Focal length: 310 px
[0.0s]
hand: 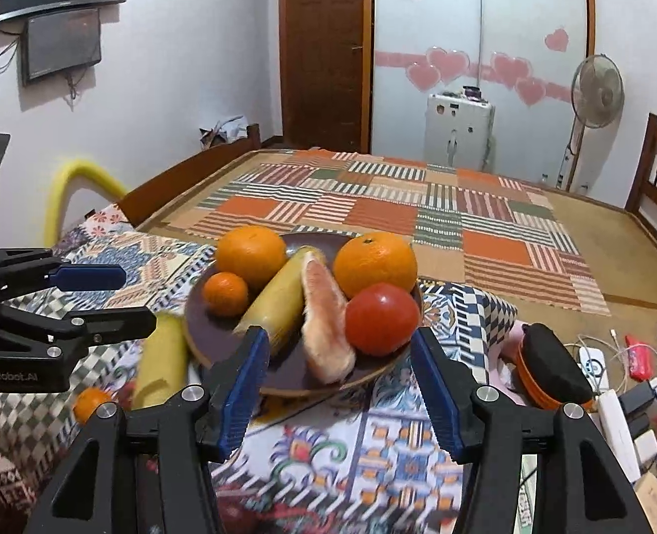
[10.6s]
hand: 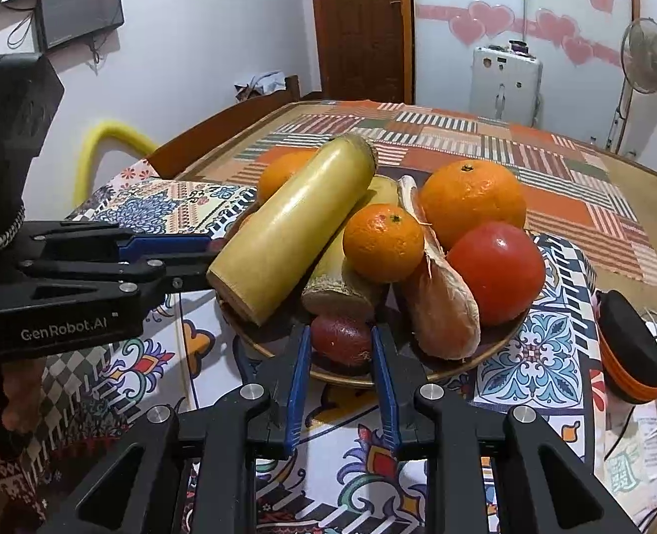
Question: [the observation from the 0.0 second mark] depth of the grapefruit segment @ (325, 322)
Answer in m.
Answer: 0.190 m

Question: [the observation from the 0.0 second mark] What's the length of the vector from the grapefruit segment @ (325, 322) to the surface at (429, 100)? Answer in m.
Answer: 1.661 m

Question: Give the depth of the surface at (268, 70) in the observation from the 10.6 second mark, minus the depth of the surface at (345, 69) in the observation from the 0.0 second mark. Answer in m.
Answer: -0.331 m

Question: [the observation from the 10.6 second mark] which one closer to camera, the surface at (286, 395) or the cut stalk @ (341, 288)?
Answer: the surface at (286, 395)

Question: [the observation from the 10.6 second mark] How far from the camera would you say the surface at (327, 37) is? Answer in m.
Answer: 2.172 m

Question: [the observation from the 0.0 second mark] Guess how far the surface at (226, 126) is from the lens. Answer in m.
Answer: 1.753 m

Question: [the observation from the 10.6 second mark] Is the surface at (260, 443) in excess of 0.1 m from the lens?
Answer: no

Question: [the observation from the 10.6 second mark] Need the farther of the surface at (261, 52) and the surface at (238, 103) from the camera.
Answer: the surface at (261, 52)

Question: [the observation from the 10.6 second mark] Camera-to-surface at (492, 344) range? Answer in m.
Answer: 0.118 m

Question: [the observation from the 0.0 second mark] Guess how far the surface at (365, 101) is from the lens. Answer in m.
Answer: 1.815 m

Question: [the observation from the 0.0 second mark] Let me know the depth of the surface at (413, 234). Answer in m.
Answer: 0.730 m

